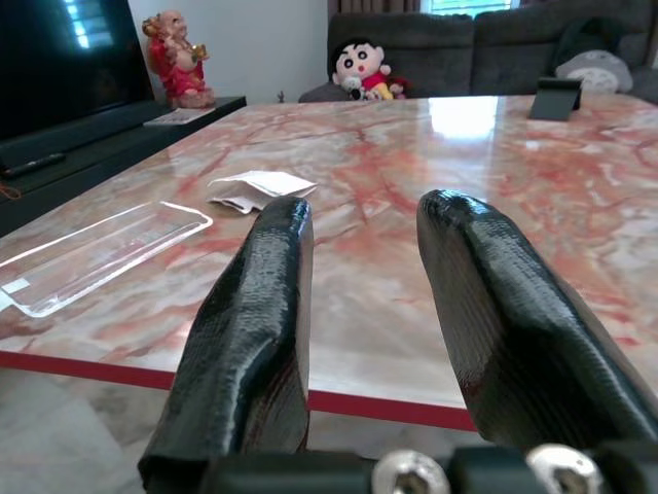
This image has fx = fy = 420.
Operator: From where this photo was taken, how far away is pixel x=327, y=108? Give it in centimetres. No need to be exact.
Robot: 95
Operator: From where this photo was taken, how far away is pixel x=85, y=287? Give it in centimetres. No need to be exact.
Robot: 35
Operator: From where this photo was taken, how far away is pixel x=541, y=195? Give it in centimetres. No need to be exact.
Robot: 45
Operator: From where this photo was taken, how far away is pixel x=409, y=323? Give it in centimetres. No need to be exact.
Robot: 28
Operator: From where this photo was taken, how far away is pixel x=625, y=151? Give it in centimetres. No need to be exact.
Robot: 55
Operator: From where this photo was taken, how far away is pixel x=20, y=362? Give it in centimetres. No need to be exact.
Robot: 29
